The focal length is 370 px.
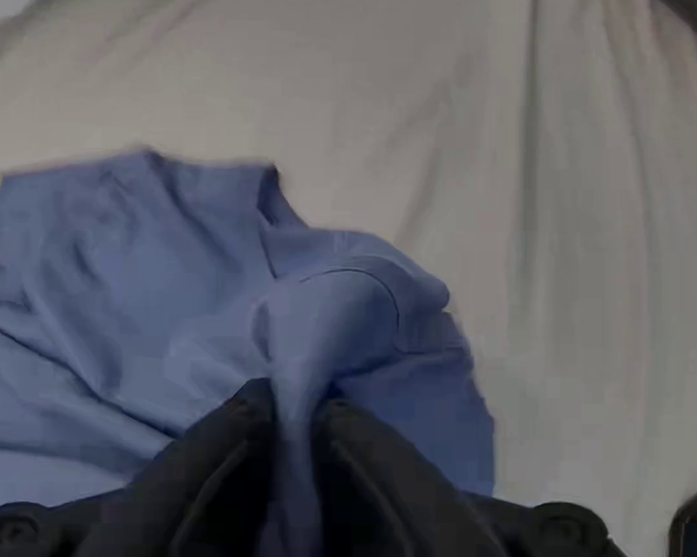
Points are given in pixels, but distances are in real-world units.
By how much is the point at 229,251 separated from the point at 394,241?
110 mm

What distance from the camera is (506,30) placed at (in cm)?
32.1

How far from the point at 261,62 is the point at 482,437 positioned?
1.221ft

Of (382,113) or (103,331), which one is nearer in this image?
(103,331)

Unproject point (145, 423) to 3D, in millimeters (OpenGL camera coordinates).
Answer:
(-121, -94, -197)

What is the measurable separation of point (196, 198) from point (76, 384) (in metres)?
0.164

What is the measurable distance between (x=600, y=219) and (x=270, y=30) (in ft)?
1.256

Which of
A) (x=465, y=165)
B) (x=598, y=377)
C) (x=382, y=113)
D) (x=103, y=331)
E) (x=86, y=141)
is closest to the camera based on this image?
(x=598, y=377)

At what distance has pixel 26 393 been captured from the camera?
0.653 feet

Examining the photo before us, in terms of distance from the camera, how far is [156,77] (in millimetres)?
343

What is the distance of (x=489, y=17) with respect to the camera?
1.092 feet

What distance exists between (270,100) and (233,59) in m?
0.098

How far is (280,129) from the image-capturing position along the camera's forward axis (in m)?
0.286

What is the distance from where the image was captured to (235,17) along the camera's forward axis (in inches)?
14.85

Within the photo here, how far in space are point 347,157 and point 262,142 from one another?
2.94 inches

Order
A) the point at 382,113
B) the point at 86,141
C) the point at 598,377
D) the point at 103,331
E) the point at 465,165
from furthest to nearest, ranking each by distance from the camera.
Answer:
the point at 86,141 > the point at 382,113 > the point at 465,165 > the point at 103,331 > the point at 598,377

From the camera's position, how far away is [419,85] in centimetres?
29.3

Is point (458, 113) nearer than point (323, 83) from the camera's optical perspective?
Yes

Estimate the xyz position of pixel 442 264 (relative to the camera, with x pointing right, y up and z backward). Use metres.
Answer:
(0.059, 0.008, -0.230)

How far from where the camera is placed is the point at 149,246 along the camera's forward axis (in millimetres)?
242

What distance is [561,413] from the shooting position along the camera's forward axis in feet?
0.619

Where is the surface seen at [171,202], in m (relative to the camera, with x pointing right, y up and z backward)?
(-0.133, 0.056, -0.253)

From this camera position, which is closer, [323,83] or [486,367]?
[486,367]
